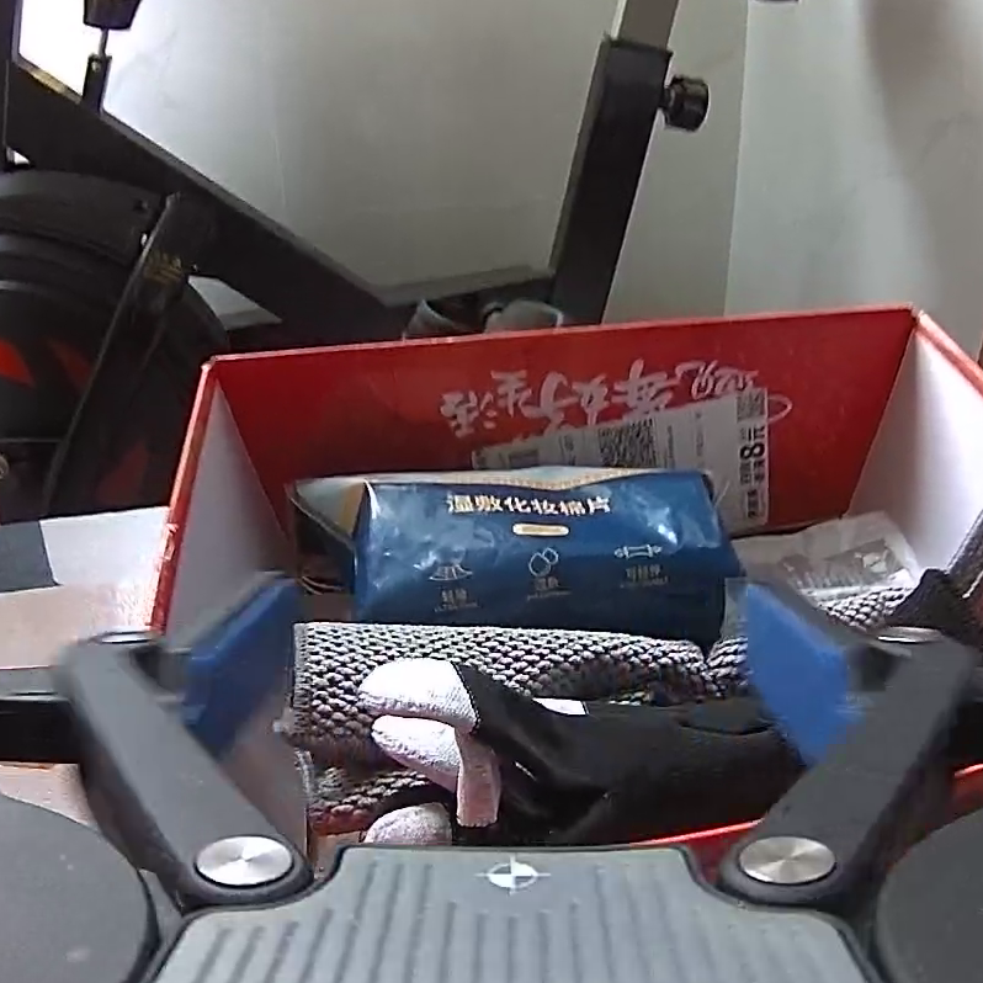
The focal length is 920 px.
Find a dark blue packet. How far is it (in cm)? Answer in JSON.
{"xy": [554, 545], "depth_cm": 30.2}
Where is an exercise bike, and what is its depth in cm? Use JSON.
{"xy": [62, 250], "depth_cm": 75.4}
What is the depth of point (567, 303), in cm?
91.3
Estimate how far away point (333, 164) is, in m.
1.077
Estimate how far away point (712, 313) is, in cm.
131.2
